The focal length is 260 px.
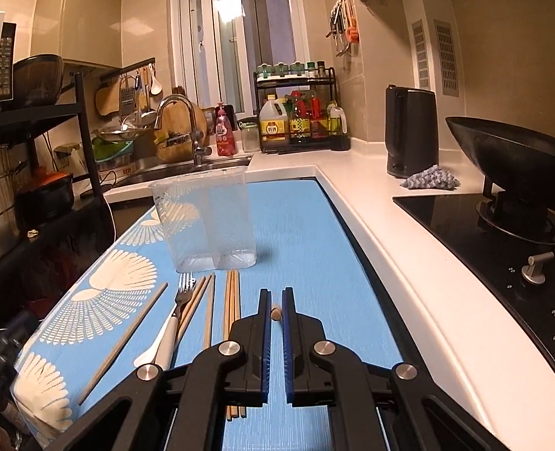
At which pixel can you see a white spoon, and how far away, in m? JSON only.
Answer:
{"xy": [151, 349], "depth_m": 0.255}

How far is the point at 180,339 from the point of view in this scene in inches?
10.78

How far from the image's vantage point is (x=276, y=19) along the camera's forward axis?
117.5 centimetres

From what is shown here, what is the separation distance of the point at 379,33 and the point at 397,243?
889mm

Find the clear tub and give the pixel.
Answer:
(207, 227)

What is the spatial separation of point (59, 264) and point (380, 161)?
1170mm

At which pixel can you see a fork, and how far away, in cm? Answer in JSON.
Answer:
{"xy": [183, 291], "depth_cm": 36.1}

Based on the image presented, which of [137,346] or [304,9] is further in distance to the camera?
[304,9]

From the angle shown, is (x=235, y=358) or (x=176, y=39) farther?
(x=176, y=39)

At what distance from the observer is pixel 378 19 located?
0.720 m

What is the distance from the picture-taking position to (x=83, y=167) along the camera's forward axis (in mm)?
1106

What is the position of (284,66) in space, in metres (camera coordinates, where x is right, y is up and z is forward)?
(0.036, 0.769, 1.107)

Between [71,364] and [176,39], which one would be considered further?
[176,39]

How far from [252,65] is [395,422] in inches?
62.39

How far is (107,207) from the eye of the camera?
0.858m

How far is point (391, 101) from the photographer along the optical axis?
55.9 cm

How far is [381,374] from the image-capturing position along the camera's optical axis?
0.063 meters

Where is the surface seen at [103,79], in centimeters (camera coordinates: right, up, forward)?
(-105.6, 90.1, 116.2)

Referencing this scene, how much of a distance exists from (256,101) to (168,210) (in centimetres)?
103.3

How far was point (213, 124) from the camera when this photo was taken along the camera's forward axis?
1.323 metres
